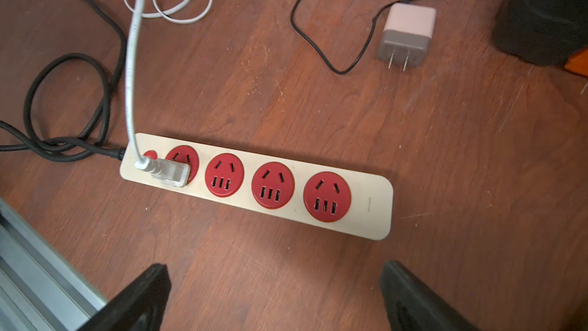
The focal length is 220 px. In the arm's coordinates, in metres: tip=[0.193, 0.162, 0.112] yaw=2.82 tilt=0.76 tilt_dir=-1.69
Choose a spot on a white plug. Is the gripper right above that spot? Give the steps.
White plug: at (172, 172)
Where the gripper would land: (300, 246)
Error right in the picture ≈ -0.101 m
Error up in the picture ≈ 0.055 m
Picture right, in the arm's axes = (cos(yaw), sin(yaw)) = (cos(2.82), sin(2.82)) = (-0.949, 0.316)
Picture up, in the arm's axes = (-sin(yaw), cos(yaw)) = (-0.316, -0.949)
Move = error right × picture right + error up × picture up = -0.101 × (-0.949, 0.316) + 0.055 × (-0.316, -0.949) = (0.078, -0.084) m
Goal = tip + move = (0.193, 0.162) + (0.078, -0.084) = (0.271, 0.078) m
Length of the move = √(0.078² + (-0.084)²) = 0.115 m
Lined up (within 0.02 m)? 0.115 ≥ 0.02, so no
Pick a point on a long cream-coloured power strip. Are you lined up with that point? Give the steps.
Long cream-coloured power strip: at (374, 210)
Where the gripper would land: (300, 246)
Error right in the picture ≈ 0.058 m
Error up in the picture ≈ 0.028 m
Picture right, in the arm's axes = (cos(yaw), sin(yaw)) = (cos(2.82), sin(2.82)) = (-0.949, 0.316)
Picture up, in the arm's axes = (-sin(yaw), cos(yaw)) = (-0.316, -0.949)
Move = error right × picture right + error up × picture up = 0.058 × (-0.949, 0.316) + 0.028 × (-0.316, -0.949) = (-0.064, -0.008) m
Goal = tip + move = (0.193, 0.162) + (-0.064, -0.008) = (0.129, 0.154) m
Length of the move = √((-0.064)² + (-0.008)²) = 0.064 m
Lined up (within 0.02 m)? 0.064 ≥ 0.02, so no
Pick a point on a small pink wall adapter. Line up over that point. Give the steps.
Small pink wall adapter: at (407, 33)
Where the gripper would land: (300, 246)
Error right in the picture ≈ 0.102 m
Error up in the picture ≈ 0.173 m
Picture right, in the arm's axes = (cos(yaw), sin(yaw)) = (cos(2.82), sin(2.82)) = (-0.949, 0.316)
Picture up, in the arm's axes = (-sin(yaw), cos(yaw)) = (-0.316, -0.949)
Move = error right × picture right + error up × picture up = 0.102 × (-0.949, 0.316) + 0.173 × (-0.316, -0.949) = (-0.151, -0.132) m
Goal = tip + move = (0.193, 0.162) + (-0.151, -0.132) = (0.042, 0.030) m
Length of the move = √((-0.151)² + (-0.132)²) = 0.201 m
Already lined up (within 0.02 m)? 0.201 ≥ 0.02, so no
